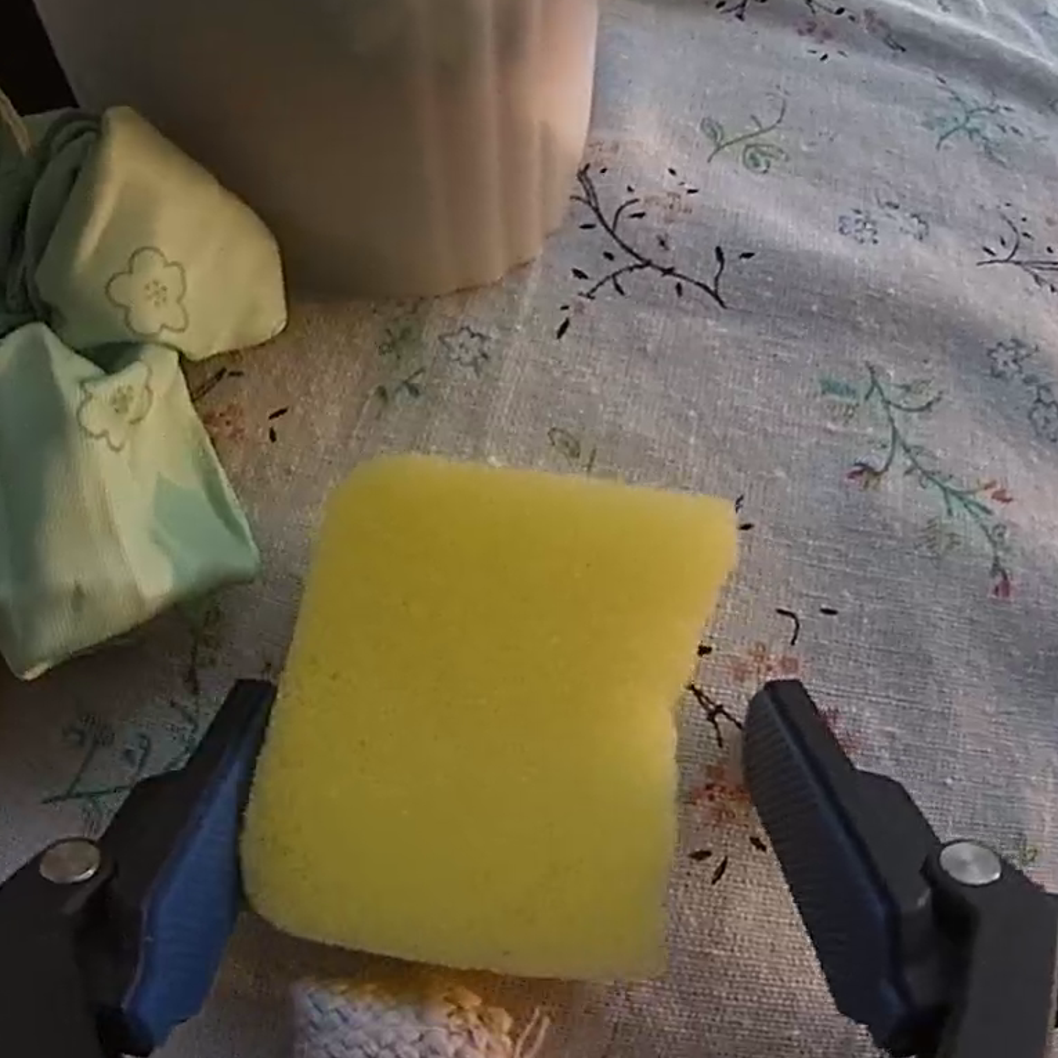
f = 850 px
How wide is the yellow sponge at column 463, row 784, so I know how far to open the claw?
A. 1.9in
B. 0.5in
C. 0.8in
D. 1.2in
A. 1.9in
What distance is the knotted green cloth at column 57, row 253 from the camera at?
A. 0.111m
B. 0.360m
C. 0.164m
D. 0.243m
A. 0.111m
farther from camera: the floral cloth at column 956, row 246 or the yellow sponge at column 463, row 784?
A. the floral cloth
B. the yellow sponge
A. the floral cloth
